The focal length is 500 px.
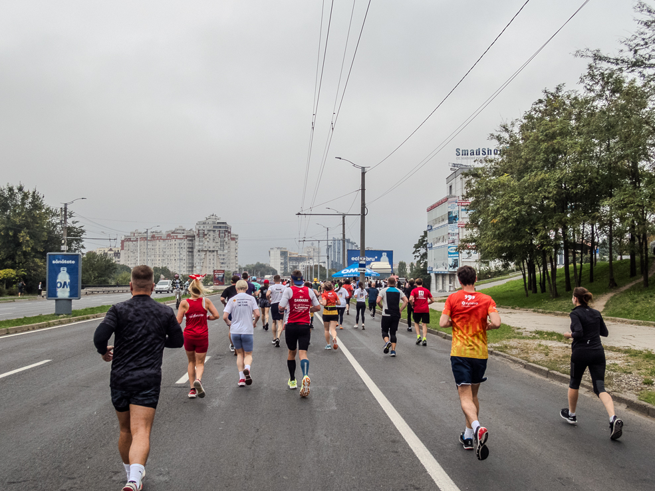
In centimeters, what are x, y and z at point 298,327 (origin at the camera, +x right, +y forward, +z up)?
(-46, 799, -131)

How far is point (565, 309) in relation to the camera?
981 inches

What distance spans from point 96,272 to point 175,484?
264ft

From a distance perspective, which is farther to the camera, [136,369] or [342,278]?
[342,278]

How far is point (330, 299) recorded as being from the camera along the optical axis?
13041 mm

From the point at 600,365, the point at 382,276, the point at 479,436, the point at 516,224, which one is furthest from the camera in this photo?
the point at 382,276

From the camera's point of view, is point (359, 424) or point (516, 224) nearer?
point (359, 424)

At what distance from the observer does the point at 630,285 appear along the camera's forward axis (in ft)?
85.5

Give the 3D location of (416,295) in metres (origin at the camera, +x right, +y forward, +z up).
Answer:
(2.58, 14.42, -1.45)

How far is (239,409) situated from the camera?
6.67 meters

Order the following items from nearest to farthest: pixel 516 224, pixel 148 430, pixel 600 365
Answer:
pixel 148 430 → pixel 600 365 → pixel 516 224

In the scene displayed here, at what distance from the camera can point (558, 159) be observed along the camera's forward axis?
87.6 feet

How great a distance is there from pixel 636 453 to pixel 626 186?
21150 millimetres

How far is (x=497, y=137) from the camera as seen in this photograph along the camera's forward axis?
1276 inches

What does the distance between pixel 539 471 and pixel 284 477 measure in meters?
2.31

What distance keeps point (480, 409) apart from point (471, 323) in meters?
2.18

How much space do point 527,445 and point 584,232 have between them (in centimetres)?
2599

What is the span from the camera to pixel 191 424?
591cm

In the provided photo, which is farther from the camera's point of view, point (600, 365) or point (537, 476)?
point (600, 365)

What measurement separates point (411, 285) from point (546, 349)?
20.3 ft

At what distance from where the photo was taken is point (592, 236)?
1098 inches

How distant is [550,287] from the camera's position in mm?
30790

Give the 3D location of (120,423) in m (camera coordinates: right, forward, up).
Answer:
(-1.58, 3.81, -1.36)
